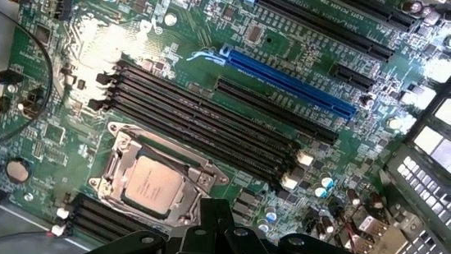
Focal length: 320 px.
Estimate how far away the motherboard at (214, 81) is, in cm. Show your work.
Real span ≈ 29.9 cm
Endpoints: (22, 81), (444, 81)
Span in pixels = 444 − 22 = 422 px
Distance = focal length × real span / span in pixels = 320 × 29.9 / 422 = 22.7 cm
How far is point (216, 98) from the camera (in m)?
0.232
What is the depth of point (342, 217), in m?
0.223
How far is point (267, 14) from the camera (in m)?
0.207
